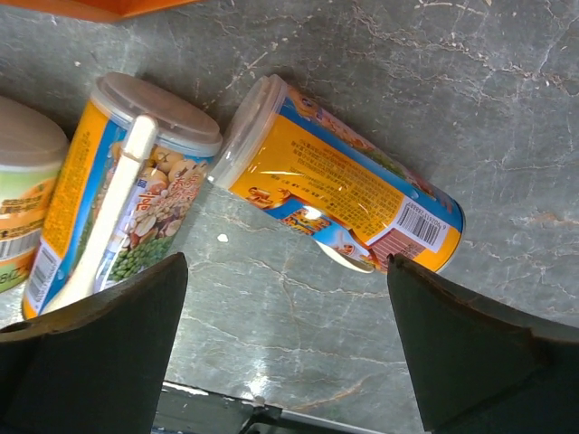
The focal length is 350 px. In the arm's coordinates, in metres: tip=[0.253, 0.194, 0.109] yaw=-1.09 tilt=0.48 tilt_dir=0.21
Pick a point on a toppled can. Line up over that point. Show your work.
Toppled can: at (344, 193)
Where the gripper would land: (273, 213)
Error right in the image ~ 0.036 m
Error up in the image ~ 0.014 m
Image right, in the arm's axes = (cos(yaw), sin(yaw)) = (cos(-1.09), sin(-1.09)) = (0.462, -0.887)
Image up, in the arm's axes = (-sin(yaw), cos(yaw)) = (0.887, 0.462)
Move = error right * image right + error up * image up = 0.036 * (0.462, -0.887) + 0.014 * (0.887, 0.462) = (0.029, -0.025) m
Goal = tip + move = (0.253, 0.194) + (0.029, -0.025) = (0.282, 0.169) m
Distance to move = sqrt(0.029**2 + (-0.025)**2) = 0.038 m
Lined up before the move (within 0.02 m)? 0.038 >= 0.02, so no
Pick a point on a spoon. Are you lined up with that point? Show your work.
Spoon: at (109, 210)
Where the gripper would land: (273, 213)
Error right in the image ~ -0.076 m
Error up in the image ~ 0.015 m
Image right, in the arm's axes = (cos(yaw), sin(yaw)) = (cos(-1.09), sin(-1.09)) = (0.462, -0.887)
Image up, in the arm's axes = (-sin(yaw), cos(yaw)) = (0.887, 0.462)
Move = error right * image right + error up * image up = -0.076 * (0.462, -0.887) + 0.015 * (0.887, 0.462) = (-0.022, 0.074) m
Goal = tip + move = (0.253, 0.194) + (-0.022, 0.074) = (0.231, 0.268) m
Distance to move = sqrt((-0.022)**2 + 0.074**2) = 0.077 m
Lined up (within 0.02 m)? 0.077 >= 0.02, so no
